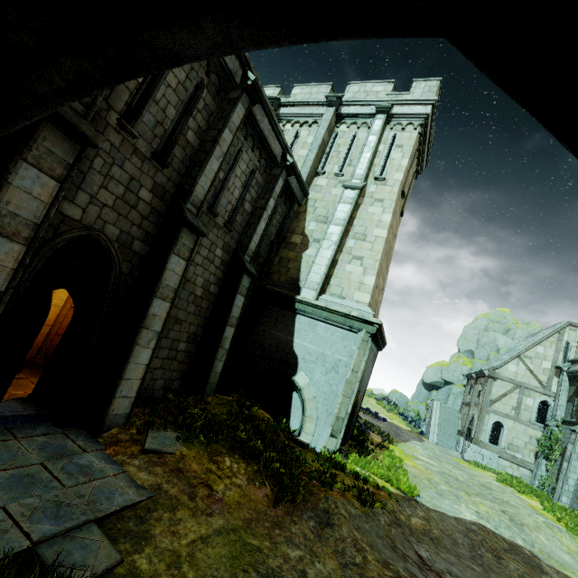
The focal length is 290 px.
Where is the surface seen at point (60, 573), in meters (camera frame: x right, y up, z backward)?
(-2.55, -3.17, -3.22)

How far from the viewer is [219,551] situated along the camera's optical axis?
4.54 metres

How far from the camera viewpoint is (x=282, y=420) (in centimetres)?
988

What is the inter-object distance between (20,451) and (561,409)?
30.5 m

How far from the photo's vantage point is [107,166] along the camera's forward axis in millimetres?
6035

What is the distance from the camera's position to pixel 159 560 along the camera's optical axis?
13.2ft

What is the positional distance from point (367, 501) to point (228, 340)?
19.7 ft

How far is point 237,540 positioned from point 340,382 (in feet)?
19.5

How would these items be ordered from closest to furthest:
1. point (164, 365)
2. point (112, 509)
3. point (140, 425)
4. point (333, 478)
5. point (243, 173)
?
point (112, 509), point (140, 425), point (333, 478), point (164, 365), point (243, 173)

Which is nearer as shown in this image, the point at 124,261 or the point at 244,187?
the point at 124,261

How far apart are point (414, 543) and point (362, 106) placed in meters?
16.9

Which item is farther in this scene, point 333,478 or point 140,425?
point 333,478

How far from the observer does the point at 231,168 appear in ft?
31.0

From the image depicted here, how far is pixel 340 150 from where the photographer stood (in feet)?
46.6

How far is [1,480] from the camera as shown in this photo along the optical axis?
4.13 metres

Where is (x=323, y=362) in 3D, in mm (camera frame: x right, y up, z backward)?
(1273, -2694, -10578)

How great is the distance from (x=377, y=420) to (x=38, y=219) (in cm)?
2959

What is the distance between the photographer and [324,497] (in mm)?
6719

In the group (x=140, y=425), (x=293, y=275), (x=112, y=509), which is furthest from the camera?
(x=293, y=275)

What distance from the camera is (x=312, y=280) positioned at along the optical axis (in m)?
11.5

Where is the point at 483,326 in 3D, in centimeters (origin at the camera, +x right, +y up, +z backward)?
(2805, -540, -4166)

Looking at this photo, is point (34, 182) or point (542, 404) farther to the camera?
point (542, 404)

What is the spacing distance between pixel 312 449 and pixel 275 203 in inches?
353
